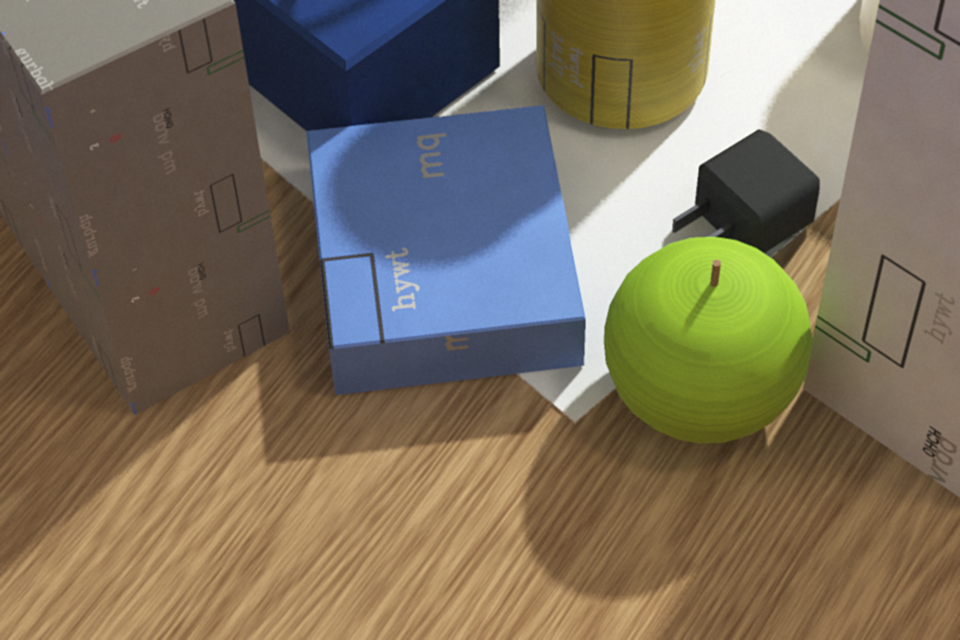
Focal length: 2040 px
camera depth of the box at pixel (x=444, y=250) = 65.0 cm
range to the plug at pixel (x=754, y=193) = 66.6 cm
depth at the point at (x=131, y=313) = 61.1 cm
